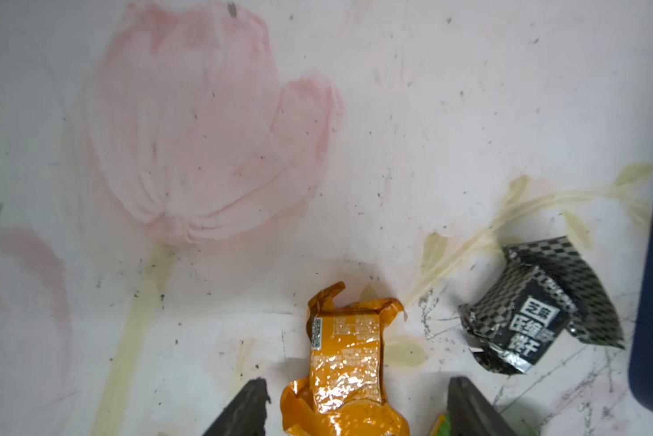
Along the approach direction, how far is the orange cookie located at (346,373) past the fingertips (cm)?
~3.0 centimetres.

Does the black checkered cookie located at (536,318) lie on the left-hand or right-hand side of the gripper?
Right.

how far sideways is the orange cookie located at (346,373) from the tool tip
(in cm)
0.5 centimetres left.

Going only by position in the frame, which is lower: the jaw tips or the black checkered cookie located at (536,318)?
The jaw tips.

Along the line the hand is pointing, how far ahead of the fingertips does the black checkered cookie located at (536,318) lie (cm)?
~4.8 centimetres.

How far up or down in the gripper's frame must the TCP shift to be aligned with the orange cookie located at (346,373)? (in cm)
2.8 centimetres down.

